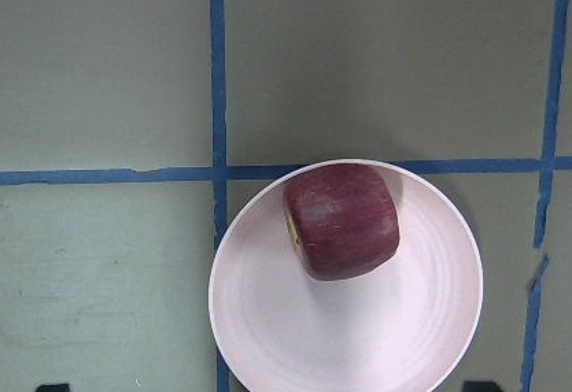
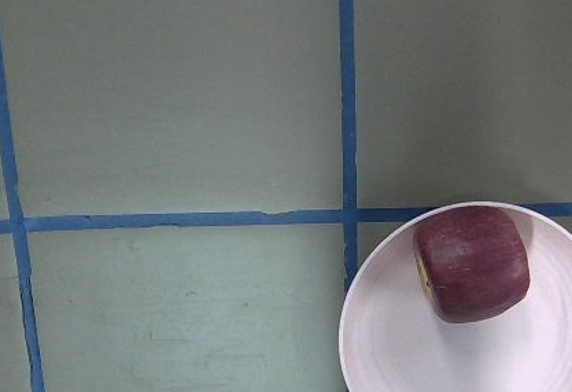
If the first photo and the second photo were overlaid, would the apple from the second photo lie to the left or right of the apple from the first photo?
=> right
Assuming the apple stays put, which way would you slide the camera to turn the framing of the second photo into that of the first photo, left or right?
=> right
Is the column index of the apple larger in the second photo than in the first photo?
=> yes
